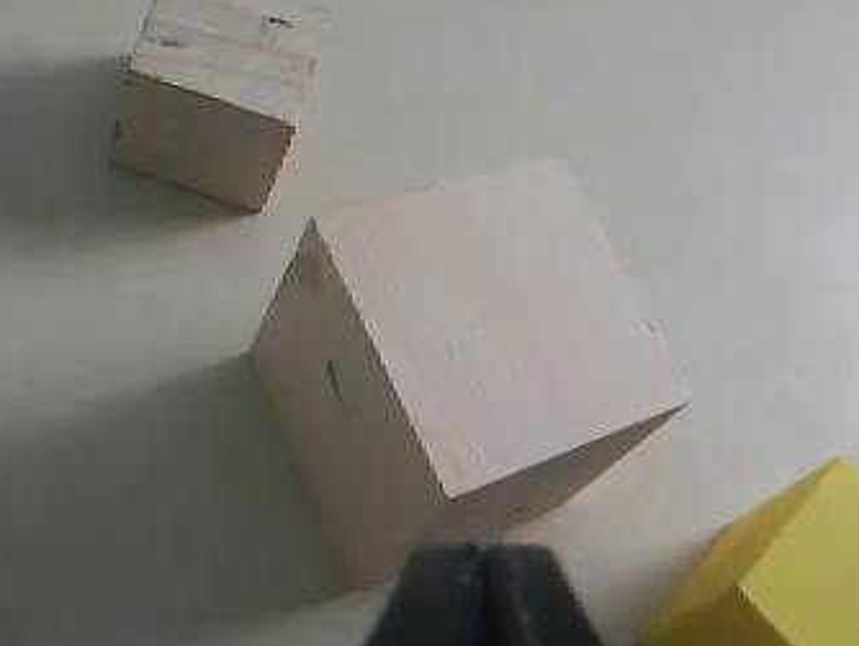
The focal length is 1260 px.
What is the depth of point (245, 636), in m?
0.341
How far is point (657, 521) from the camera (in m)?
0.405
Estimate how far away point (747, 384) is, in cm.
44.4
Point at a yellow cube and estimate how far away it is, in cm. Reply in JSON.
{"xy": [821, 631], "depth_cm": 33.5}
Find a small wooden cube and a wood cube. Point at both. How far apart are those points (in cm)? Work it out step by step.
Small wooden cube: pixel (219, 70), depth ≈ 36.7 cm
Wood cube: pixel (461, 353), depth ≈ 31.3 cm
Difference across the image ≈ 10.7 cm
Depth difference = 36.7 - 31.3 = 5.4 cm
Total distance = sqrt(difference across the image^2 + depth difference^2) = sqrt(10.7^2 + 5.4^2) = 12.0 cm
